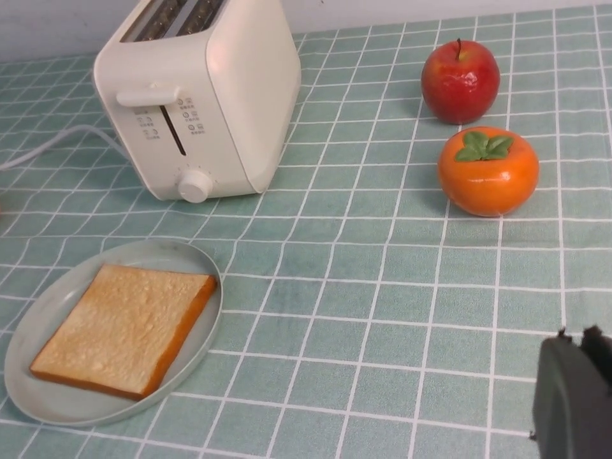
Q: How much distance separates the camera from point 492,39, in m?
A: 0.718 meters
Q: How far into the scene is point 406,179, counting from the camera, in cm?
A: 56.5 centimeters
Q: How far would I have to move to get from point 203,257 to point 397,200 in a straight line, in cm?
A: 18.8 centimeters
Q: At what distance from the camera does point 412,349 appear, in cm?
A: 42.4 centimeters
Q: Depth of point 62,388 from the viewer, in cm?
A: 47.1 centimeters
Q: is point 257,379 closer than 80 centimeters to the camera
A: yes
